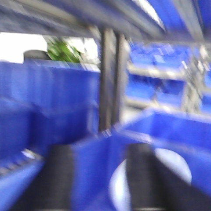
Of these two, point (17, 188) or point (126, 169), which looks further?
point (17, 188)

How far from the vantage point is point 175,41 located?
0.826 meters

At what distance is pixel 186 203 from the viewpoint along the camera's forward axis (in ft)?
0.230

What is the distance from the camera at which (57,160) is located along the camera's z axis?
9.9 cm

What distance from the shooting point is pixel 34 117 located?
73.7cm

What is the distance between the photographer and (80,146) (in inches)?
18.77

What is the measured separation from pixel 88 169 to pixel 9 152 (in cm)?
30.4

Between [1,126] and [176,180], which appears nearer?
[176,180]

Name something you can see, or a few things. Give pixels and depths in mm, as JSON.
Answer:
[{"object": "blue bin", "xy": [203, 131], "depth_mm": 903}, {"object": "dark upright post", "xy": [109, 78], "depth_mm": 802}, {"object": "pale plate", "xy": [175, 162], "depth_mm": 516}]

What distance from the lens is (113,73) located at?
82.2 centimetres

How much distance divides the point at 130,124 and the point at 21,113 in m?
0.368

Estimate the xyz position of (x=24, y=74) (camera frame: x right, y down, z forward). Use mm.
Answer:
(-287, -108, 757)

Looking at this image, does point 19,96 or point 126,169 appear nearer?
point 126,169

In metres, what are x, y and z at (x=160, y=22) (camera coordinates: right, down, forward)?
(0.189, -0.286, 0.749)

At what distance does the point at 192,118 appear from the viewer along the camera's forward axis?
917mm

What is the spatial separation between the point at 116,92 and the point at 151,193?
0.755 meters

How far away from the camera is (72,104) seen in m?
0.822

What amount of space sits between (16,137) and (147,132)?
520 mm
